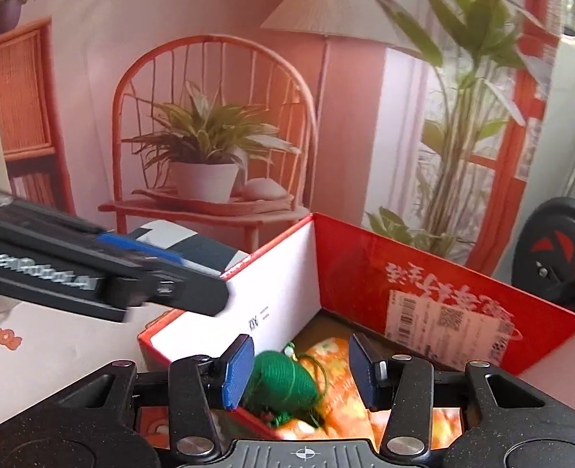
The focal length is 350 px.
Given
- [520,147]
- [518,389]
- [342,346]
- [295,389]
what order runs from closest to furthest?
[518,389] → [295,389] → [342,346] → [520,147]

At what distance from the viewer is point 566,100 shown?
2.812 feet

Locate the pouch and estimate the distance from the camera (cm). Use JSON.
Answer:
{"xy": [280, 382], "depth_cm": 26.1}

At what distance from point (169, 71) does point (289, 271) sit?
0.48 m

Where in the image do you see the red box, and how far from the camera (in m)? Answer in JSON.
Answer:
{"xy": [356, 267], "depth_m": 0.367}

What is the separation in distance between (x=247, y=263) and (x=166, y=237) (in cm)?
31.8

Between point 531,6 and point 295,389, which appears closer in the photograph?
point 295,389

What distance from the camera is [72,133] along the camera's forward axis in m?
0.64

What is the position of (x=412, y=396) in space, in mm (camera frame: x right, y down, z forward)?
(28, 37, 72)

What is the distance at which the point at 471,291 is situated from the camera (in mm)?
299

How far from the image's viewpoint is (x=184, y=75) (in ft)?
1.97

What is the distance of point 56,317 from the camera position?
38.6cm

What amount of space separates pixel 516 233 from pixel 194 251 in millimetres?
1052

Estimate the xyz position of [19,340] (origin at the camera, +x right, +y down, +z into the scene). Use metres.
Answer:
(-0.340, 0.126, 0.342)

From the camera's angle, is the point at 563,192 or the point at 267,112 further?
the point at 563,192

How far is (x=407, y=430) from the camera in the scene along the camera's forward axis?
0.190 ft

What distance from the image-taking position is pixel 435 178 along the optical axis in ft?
2.27

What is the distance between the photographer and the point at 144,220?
0.76 metres

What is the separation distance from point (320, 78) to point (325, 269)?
38.8 centimetres
